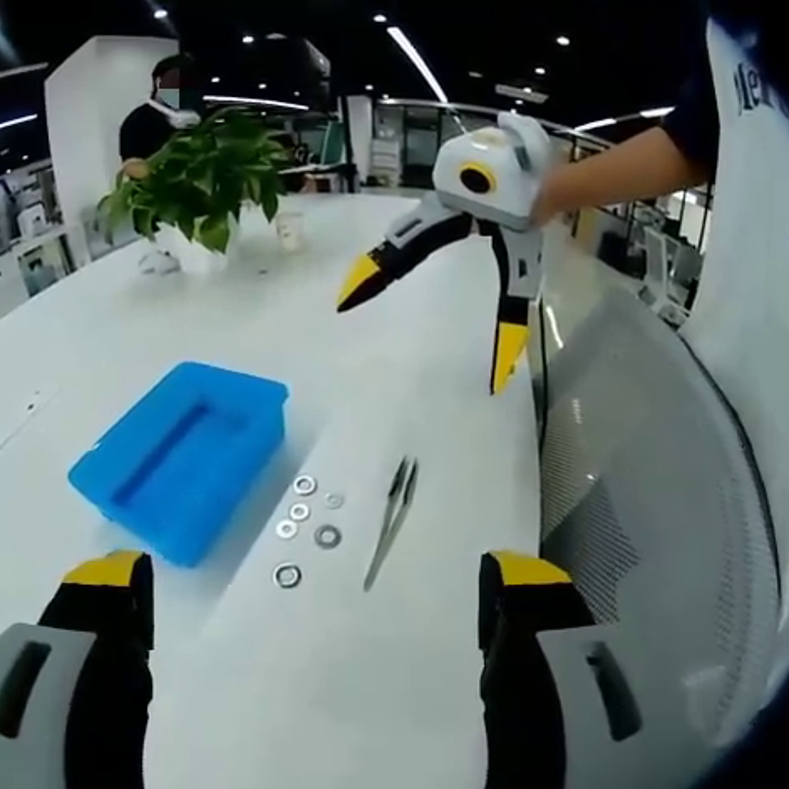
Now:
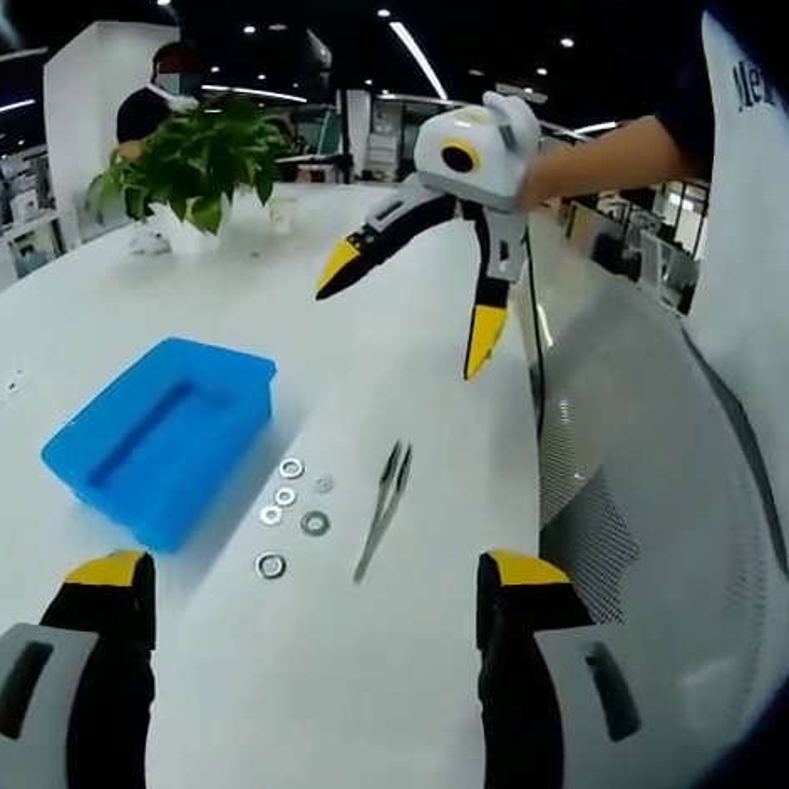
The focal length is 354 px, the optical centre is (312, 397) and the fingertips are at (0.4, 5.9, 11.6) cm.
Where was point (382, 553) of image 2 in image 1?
[390, 562]
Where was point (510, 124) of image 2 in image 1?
[524, 145]
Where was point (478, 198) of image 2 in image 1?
[494, 217]
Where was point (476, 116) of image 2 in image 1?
[492, 138]
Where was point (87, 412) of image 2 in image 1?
[110, 436]
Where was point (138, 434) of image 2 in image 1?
[158, 455]
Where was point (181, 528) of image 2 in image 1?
[202, 543]
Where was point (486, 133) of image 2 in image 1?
[502, 154]
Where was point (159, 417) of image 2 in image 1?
[178, 438]
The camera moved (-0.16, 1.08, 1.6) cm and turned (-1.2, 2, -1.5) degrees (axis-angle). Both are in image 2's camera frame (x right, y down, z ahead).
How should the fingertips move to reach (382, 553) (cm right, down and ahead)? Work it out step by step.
Same point in image 1: (390, 562)
Lens distortion: too large to triangulate
Estimated depth ≈ 21.2 cm
Right of the camera ≈ 4.5 cm
Down from the camera ≈ 10.2 cm
From the fingertips = (right, down, depth) − fingertips = (4.5, 10.2, 21.2) − (0.4, 5.9, 11.6) = (4.1, 4.3, 9.6) cm
Between the fingers? no
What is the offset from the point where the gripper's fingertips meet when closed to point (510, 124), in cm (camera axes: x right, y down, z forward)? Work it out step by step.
Same point in image 1: (524, 145)
Lens distortion: too large to triangulate
Estimated depth ≈ 14.8 cm
Right of the camera ≈ 12.6 cm
Down from the camera ≈ -17.5 cm
From the fingertips = (right, down, depth) − fingertips = (12.6, -17.5, 14.8) − (0.4, 5.9, 11.6) = (12.2, -23.4, 3.2) cm
Between the fingers? no
